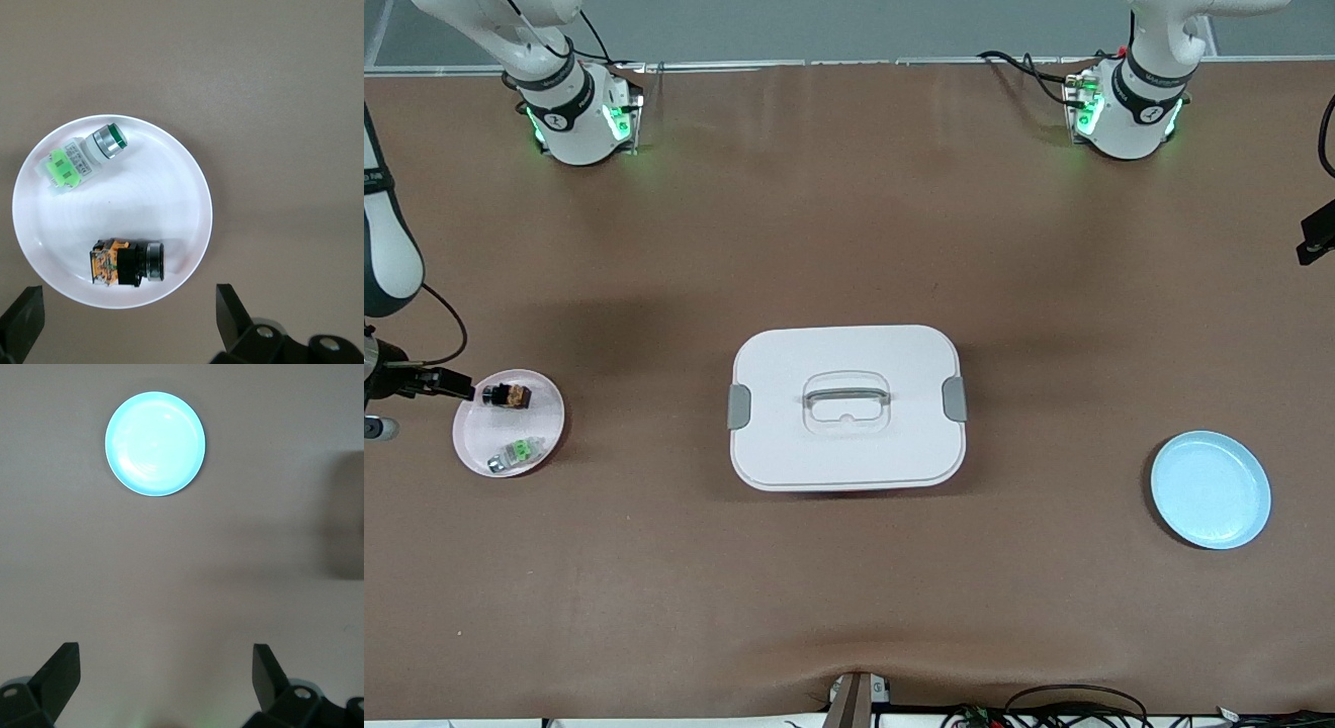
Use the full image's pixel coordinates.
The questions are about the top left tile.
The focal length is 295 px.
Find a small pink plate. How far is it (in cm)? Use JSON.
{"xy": [197, 190], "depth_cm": 26.9}
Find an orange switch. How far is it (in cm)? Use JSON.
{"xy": [127, 263], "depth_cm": 26.3}
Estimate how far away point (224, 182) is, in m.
0.276
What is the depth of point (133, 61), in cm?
25.9
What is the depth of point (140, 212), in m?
0.285
